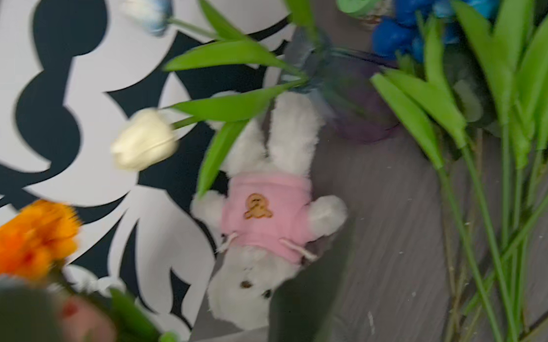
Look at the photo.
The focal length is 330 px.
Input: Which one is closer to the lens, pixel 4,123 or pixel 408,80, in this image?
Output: Pixel 408,80
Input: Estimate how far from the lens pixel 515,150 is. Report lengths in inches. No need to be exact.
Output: 10in
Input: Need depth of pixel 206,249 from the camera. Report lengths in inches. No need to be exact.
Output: 25in
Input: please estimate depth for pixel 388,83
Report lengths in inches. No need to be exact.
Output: 13in
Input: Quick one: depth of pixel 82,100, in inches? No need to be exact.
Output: 18in
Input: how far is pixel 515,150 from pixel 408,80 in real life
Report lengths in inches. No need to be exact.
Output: 4in
